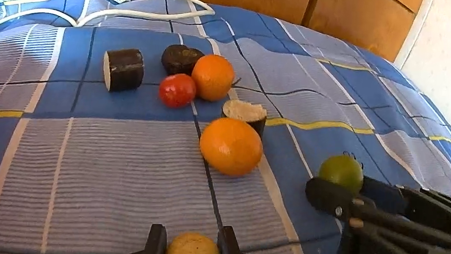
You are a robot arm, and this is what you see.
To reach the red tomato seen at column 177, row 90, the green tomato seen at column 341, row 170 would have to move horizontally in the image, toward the left.
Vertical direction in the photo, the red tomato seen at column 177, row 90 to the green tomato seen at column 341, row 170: down.
